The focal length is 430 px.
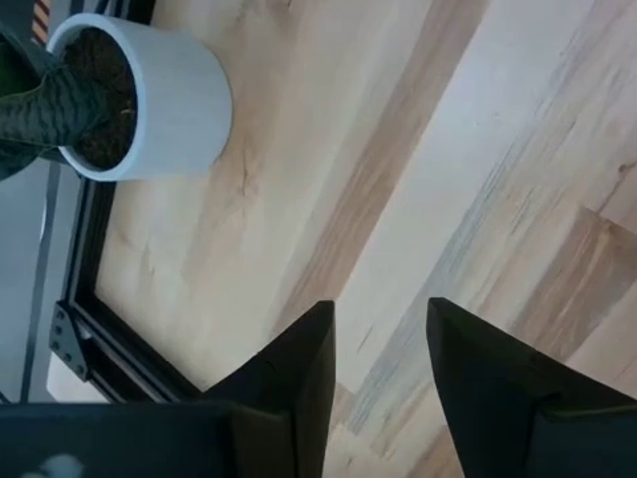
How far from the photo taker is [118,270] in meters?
0.41

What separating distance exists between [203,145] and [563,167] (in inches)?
8.75

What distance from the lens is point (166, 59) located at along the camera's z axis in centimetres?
26.4

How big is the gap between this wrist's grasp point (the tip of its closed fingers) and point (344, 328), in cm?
19.2

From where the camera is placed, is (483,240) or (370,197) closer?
(483,240)

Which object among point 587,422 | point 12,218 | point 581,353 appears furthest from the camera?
point 12,218

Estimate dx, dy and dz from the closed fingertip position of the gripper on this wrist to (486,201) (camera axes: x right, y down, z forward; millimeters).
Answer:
(77, -41, 123)

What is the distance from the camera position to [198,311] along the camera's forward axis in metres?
0.37

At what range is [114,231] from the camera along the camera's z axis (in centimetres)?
40.1

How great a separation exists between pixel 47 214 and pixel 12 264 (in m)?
0.51

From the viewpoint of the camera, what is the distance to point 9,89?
0.673 ft

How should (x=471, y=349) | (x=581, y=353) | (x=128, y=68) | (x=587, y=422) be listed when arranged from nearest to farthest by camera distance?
(x=587, y=422)
(x=471, y=349)
(x=581, y=353)
(x=128, y=68)

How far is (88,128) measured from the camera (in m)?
0.26

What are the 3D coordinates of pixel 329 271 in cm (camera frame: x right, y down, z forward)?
(0.8, 2.2, 29.2)

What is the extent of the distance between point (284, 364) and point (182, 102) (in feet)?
0.78

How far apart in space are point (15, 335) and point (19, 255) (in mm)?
538

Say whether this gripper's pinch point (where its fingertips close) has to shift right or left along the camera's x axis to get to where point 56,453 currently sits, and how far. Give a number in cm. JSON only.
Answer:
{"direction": "left", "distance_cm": 3.8}

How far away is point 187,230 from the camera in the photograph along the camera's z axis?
353mm

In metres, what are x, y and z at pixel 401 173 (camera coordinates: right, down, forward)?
(0.049, -0.039, 0.253)

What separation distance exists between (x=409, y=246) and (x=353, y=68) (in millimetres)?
111

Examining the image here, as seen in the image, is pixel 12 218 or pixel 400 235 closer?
pixel 400 235

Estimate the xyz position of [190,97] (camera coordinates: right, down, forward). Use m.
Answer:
(-0.080, -0.089, 0.274)

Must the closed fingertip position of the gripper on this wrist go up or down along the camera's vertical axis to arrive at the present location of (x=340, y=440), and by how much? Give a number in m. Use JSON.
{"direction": "down", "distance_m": 0.130}

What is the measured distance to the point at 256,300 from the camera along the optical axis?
1.085 ft

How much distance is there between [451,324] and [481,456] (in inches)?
0.96

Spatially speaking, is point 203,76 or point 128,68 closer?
point 128,68

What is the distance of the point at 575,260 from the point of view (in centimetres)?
21.5
